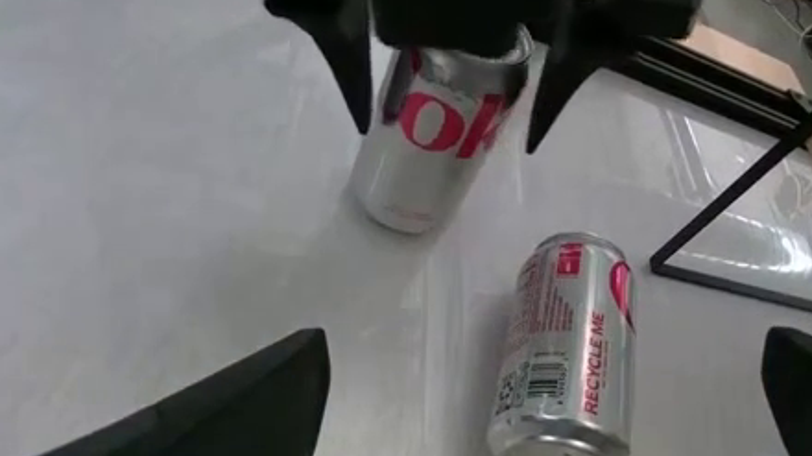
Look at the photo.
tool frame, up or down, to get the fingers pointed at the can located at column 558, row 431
down
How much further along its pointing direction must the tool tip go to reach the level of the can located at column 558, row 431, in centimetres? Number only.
11.3
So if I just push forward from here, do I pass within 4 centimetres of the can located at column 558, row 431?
No.
